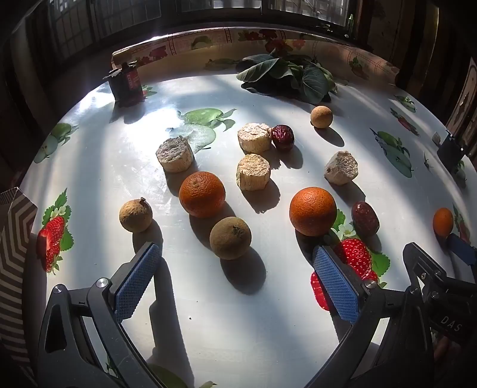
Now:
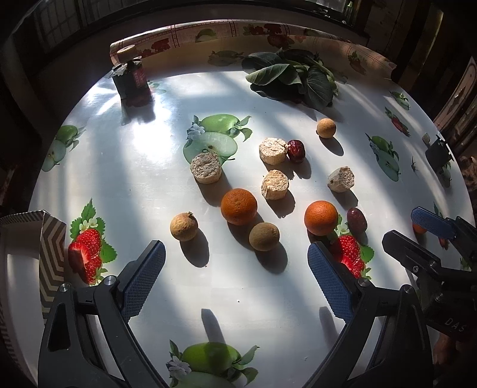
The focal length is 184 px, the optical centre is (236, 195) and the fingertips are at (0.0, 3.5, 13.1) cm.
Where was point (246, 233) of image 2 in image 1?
[209, 230]
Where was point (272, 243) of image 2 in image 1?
[240, 248]
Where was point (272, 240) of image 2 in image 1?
[239, 243]
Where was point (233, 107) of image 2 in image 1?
[219, 102]
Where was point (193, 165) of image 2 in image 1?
[159, 150]
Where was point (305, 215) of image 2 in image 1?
[290, 207]
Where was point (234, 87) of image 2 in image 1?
[225, 86]
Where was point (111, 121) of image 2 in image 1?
[101, 120]
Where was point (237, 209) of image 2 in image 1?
[194, 193]
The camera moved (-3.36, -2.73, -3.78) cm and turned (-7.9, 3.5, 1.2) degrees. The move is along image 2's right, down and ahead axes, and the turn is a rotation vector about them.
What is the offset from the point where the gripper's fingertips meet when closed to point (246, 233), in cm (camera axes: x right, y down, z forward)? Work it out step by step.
Same point in image 1: (209, 230)
Lens distortion: small
Corrected for the turn = (209, 230) rotated by (7.9, -3.5, -1.2) degrees = (198, 205)
Disparity in x = 198 - 246 = -48 px
Pixels from centre = 198 - 236 = -38 px
Depth = (focal length * move right - pixels from centre * move ahead) / disparity = (184 * (-3.36) - (-38) * (-3.78)) / (-48) = (-618.24 - 143.64) / (-48) = -761.88 / (-48) = 15.9 cm
Right of the camera = (x - centre x) * depth / focal length = (246 - 236) * 15.9 / 184 = 0.9 cm
Down from the camera = (y - centre y) * depth / focal length = (233 - 195) * 15.9 / 184 = 3.3 cm
From the fingertips = (right, down, depth) - fingertips = (0.9, 3.3, 15.9) - (0.0, 3.5, 13.1) = (0.9, -0.2, 2.8) cm
Would the fingertips close on that exact spot? no
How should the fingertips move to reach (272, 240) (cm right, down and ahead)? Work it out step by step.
Same point in image 1: (239, 243)
Lens distortion: small
Corrected for the turn = (239, 243) rotated by (7.9, -3.5, -1.2) degrees = (229, 217)
Disparity in x = 229 - 272 = -43 px
Pixels from centre = 229 - 236 = -7 px
Depth = (focal length * move right - pixels from centre * move ahead) / disparity = (184 * (-3.36) - (-7) * (-3.78)) / (-43) = (-618.24 - 26.46) / (-43) = -644.7 / (-43) = 15.0 cm
Right of the camera = (x - centre x) * depth / focal length = (272 - 236) * 15.0 / 184 = 2.9 cm
Down from the camera = (y - centre y) * depth / focal length = (240 - 195) * 15.0 / 184 = 3.7 cm
From the fingertips = (right, down, depth) - fingertips = (2.9, 3.7, 15.0) - (0.0, 3.5, 13.1) = (2.9, 0.2, 1.9) cm
Would the fingertips close on that exact spot? no
